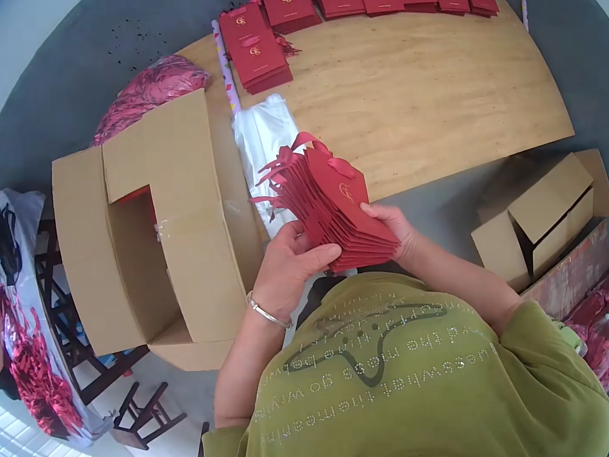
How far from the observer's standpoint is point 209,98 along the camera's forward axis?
75.3cm

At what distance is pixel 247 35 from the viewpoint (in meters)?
0.653

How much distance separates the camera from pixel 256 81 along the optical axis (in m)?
0.690

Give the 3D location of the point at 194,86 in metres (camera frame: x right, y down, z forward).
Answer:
(-0.352, -0.440, 0.688)

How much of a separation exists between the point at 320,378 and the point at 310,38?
3.048ft

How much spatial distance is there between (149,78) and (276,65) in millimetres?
436

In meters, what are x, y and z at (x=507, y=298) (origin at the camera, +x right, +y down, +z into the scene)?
(0.280, 0.098, 0.277)

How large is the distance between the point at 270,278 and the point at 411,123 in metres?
0.686

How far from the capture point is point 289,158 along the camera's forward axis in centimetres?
35.6

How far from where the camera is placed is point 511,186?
110.1 cm

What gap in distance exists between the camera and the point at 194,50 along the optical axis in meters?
0.799

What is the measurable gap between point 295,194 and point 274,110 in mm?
504

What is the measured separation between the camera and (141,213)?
2.050 feet

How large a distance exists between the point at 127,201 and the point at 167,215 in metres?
0.181

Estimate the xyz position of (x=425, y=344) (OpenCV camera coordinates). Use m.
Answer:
(0.103, 0.101, 0.195)

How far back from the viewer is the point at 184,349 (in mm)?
577

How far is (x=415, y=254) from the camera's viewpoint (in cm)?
37.7

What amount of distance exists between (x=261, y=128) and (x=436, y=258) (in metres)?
0.609
